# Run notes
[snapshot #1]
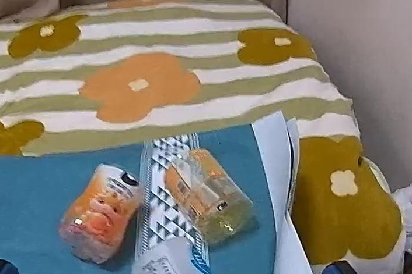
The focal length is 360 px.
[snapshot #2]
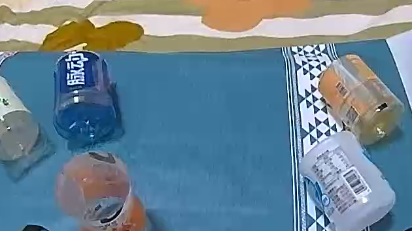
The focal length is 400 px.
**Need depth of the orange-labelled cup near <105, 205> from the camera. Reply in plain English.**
Around 27.9 centimeters.

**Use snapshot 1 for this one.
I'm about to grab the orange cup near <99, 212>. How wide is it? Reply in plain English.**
Just about 5.5 centimeters.

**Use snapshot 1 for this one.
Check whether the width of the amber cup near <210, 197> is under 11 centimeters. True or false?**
true

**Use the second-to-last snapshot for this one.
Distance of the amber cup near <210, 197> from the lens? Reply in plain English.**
Somewhere near 31.8 centimeters.

